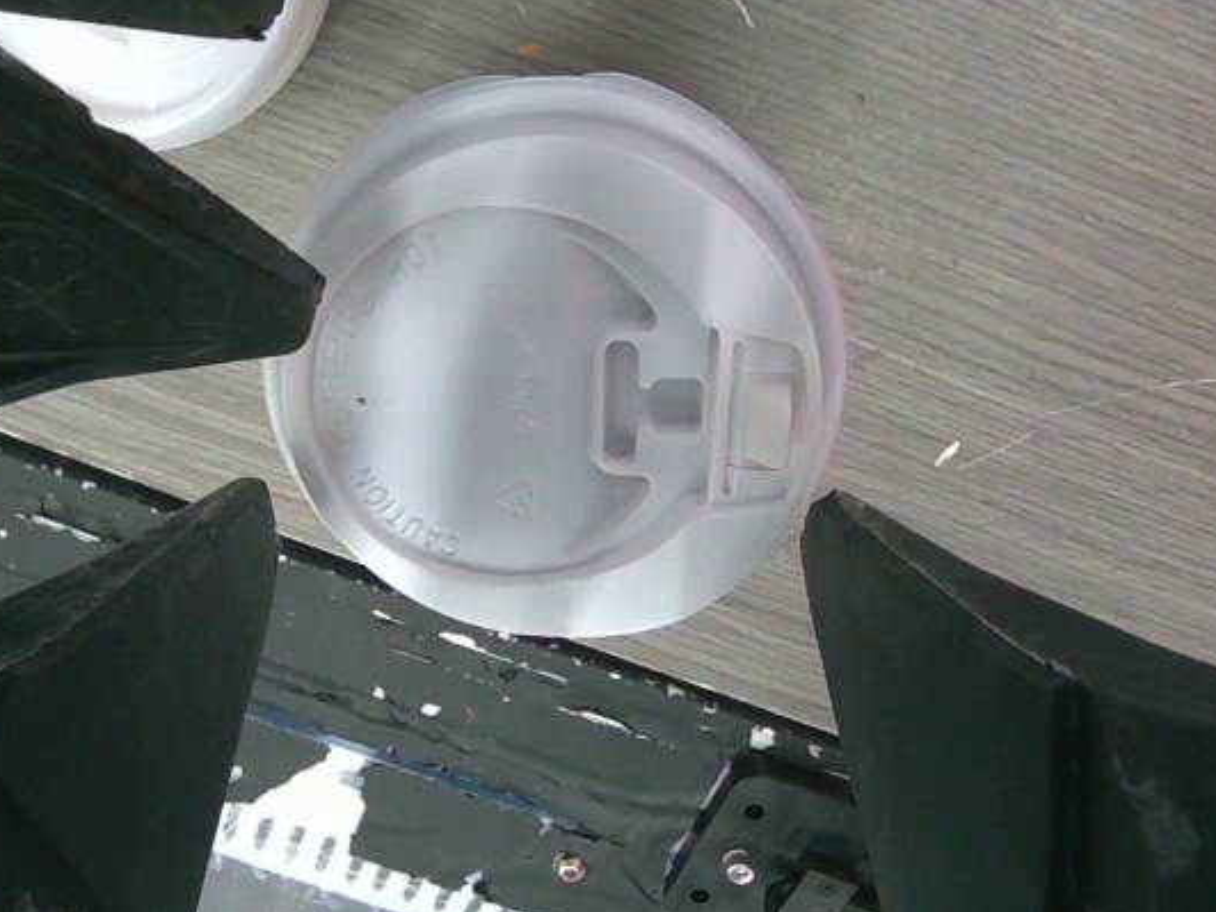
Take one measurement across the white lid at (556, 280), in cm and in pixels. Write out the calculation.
True size ≈ 8.2 cm
Opposite edges: (556, 78), (556, 634)
Apparent size = 634 - 78 = 556 px
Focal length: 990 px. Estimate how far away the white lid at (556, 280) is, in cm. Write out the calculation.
Distance = focal length × true size / apparent size = 990 × 8.2 / 556 = 14.6 cm
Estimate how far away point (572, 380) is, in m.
0.139
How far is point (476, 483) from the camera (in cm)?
14.6
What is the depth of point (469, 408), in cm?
14.2
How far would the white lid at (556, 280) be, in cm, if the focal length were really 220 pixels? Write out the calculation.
Distance = focal length × true size / apparent size = 220 × 8.2 / 556 = 3.2 cm
